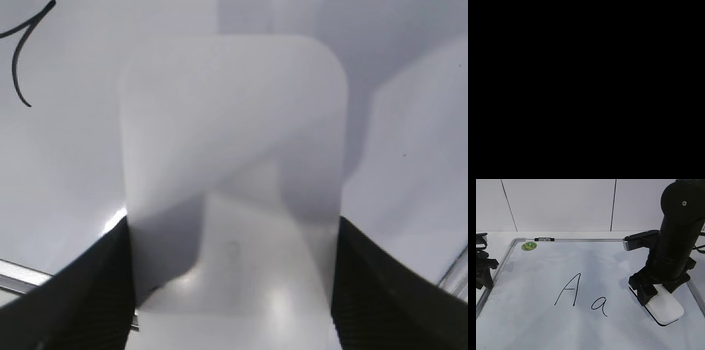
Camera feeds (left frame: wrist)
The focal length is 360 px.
Q: Given the eraser @ (232, 183) and the surface at (135, 47), return the one farther from the camera.
A: the surface at (135, 47)
Q: Can you tell how far the surface at (5, 79) is from the camera?
A: 16.9 cm
Q: What distance separates the surface at (258, 275) from the camera?
A: 10.9 cm
Q: How far is the surface at (93, 106) from where the picture was taken?
A: 17.6 cm
Q: Estimate how far the surface at (10, 320) lies from the eraser @ (232, 183) in the physical scene.
A: 6.0 cm
Q: Identify whichever of the surface at (440, 257) and the surface at (319, 257) lies farther from the camera.
A: the surface at (440, 257)
